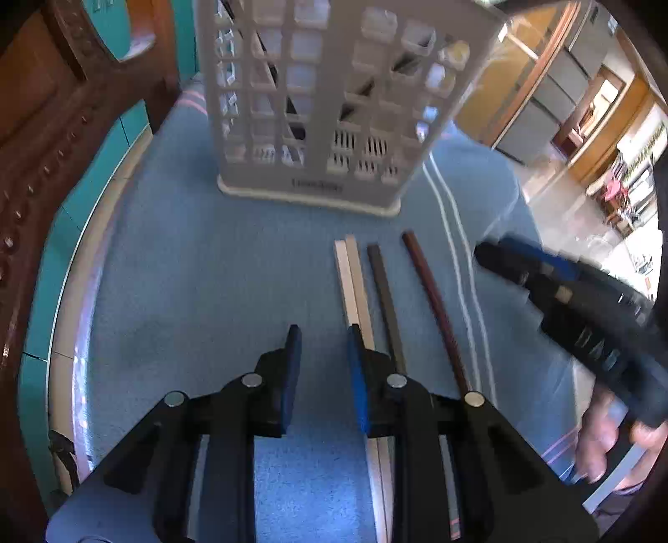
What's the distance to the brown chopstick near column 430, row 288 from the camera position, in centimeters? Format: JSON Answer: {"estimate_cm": 14.4}
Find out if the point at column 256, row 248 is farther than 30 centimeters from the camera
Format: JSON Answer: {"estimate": false}
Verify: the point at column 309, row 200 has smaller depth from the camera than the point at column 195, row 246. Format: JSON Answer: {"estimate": false}
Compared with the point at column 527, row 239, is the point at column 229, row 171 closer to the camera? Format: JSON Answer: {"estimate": true}
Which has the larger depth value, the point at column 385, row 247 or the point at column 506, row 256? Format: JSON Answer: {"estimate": "point at column 385, row 247"}
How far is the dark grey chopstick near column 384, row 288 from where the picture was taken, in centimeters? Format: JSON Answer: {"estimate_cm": 14.0}
